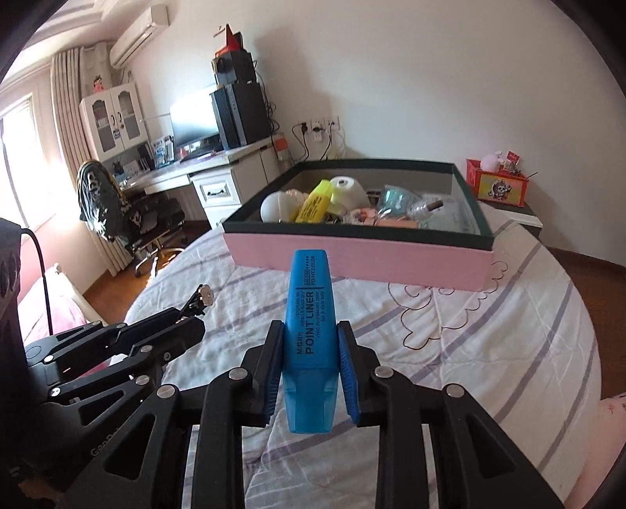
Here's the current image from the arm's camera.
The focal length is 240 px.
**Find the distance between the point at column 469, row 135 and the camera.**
0.951 metres

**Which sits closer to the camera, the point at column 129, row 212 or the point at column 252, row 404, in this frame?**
the point at column 252, row 404

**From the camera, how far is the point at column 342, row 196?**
0.293 metres

